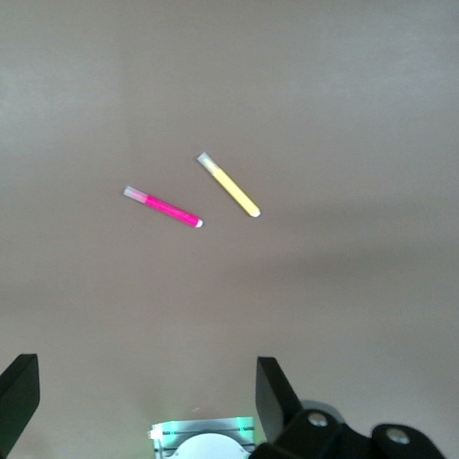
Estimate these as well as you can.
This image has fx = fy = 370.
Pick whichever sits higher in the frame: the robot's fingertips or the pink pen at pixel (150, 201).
the pink pen at pixel (150, 201)
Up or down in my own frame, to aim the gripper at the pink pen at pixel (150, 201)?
up
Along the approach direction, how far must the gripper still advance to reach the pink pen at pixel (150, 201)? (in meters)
approximately 0.435 m
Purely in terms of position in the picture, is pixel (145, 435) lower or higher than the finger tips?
lower
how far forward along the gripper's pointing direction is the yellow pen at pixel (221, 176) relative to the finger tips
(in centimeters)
approximately 42.8 cm
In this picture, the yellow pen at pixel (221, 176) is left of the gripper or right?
right
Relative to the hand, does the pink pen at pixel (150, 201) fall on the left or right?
left
